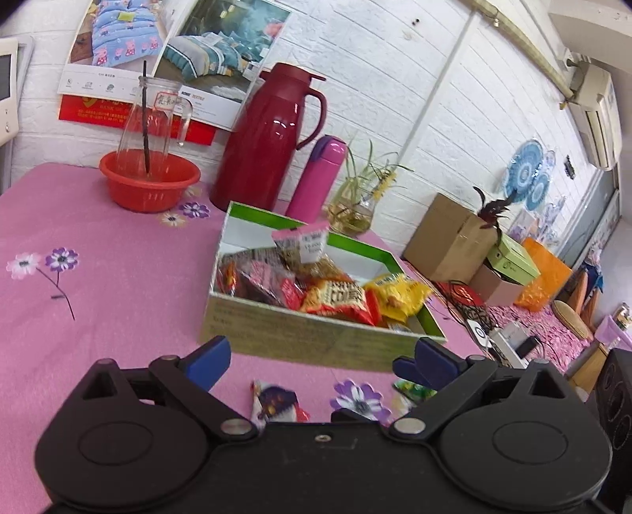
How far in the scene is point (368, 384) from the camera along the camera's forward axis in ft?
1.035

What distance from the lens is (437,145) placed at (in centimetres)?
75.7

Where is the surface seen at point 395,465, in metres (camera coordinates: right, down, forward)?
(0.014, 0.038, 0.047)

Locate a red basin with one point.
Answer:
(149, 180)

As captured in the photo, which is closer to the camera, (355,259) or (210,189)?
(355,259)

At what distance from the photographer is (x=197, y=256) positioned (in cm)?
37.4

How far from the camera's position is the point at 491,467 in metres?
0.041

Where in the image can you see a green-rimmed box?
(316,342)

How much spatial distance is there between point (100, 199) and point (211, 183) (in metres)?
0.259

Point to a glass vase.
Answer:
(356, 208)

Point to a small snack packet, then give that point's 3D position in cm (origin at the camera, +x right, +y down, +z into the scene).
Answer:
(274,403), at (-3.7, 10.1, 20.5)

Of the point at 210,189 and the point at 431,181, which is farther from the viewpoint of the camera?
the point at 431,181

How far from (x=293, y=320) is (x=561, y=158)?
159.1 centimetres

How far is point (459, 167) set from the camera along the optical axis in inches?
33.01

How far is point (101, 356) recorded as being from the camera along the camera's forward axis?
19.5 cm

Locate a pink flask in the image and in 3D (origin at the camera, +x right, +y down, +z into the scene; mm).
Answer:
(318, 178), at (-8, -167, 517)

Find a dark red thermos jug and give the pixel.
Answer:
(269,138)

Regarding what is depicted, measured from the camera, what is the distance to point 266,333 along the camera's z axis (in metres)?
0.265

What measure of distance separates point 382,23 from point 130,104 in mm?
563

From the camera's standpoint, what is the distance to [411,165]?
2.524 ft

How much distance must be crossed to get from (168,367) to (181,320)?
21.6 centimetres

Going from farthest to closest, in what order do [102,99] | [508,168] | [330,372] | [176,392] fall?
1. [508,168]
2. [102,99]
3. [330,372]
4. [176,392]

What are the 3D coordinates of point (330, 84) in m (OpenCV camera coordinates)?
(0.017, -0.409, 0.552)
